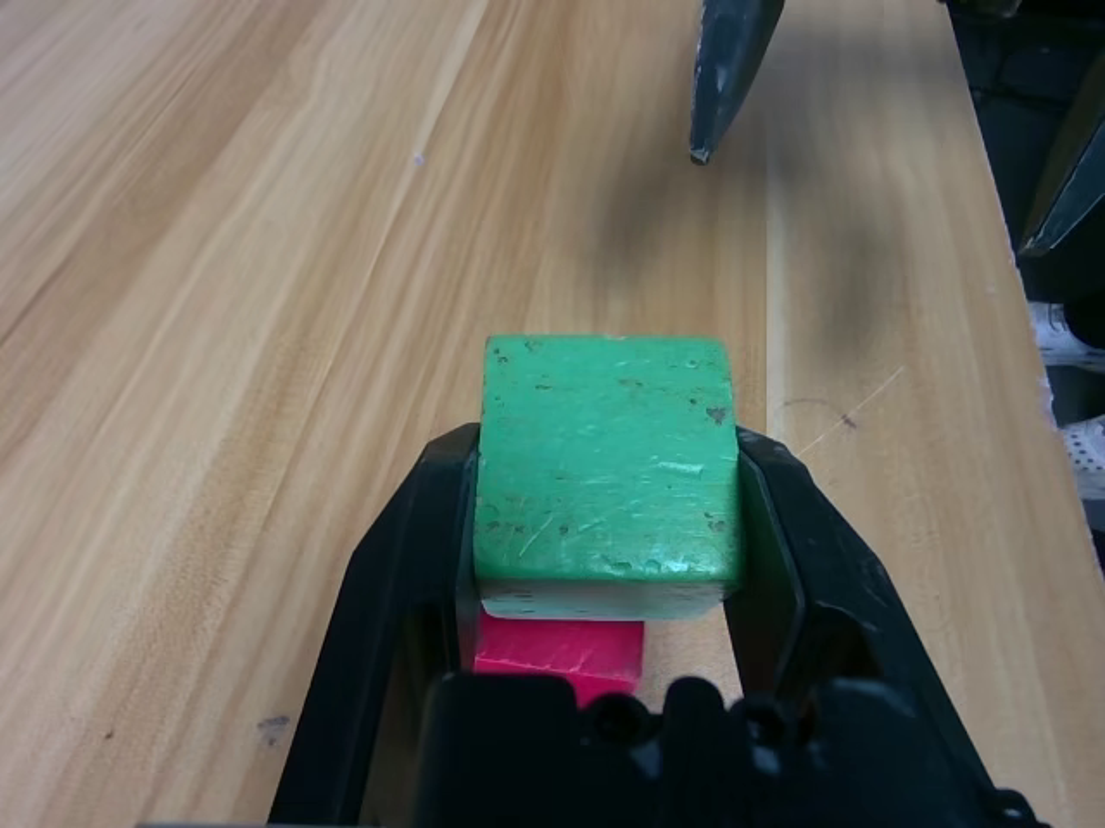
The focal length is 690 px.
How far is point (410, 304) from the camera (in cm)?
22.9
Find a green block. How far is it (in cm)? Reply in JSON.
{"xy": [608, 508], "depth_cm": 9.9}
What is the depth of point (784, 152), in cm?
28.0
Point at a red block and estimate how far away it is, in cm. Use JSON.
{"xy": [596, 654], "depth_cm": 13.4}
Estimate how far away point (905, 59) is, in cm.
32.2
